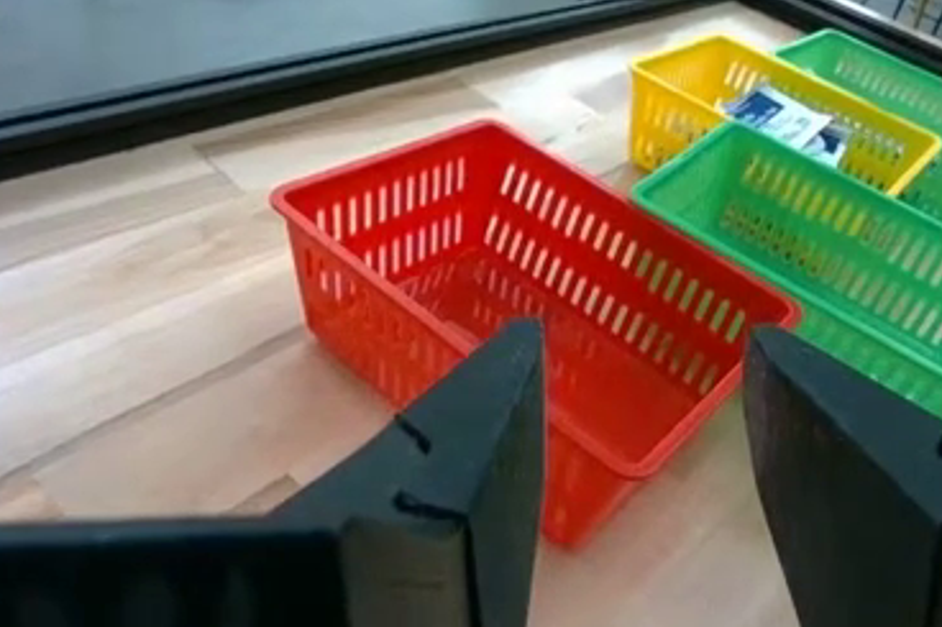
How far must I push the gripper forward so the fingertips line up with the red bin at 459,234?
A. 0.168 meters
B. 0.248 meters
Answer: B
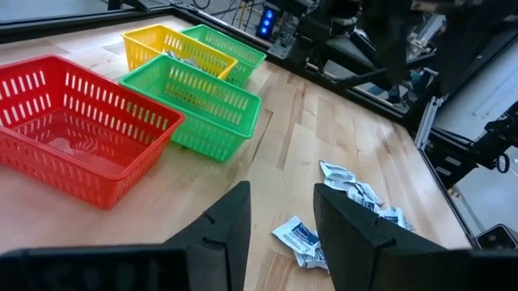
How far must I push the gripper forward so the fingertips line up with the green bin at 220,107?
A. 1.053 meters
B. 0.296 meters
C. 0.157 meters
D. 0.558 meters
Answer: B
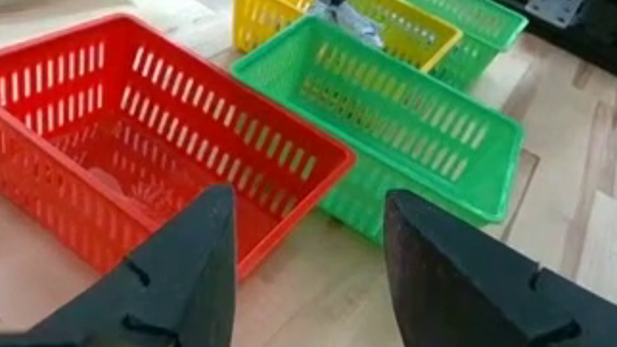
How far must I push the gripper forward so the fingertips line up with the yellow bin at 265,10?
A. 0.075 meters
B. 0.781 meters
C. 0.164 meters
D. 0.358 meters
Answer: D
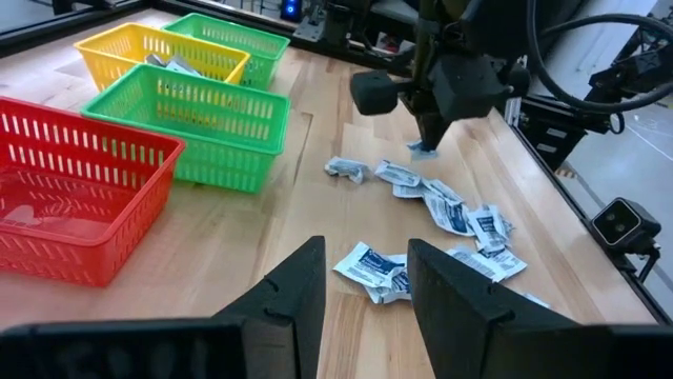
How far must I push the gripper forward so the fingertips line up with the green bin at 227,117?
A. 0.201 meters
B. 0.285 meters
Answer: B
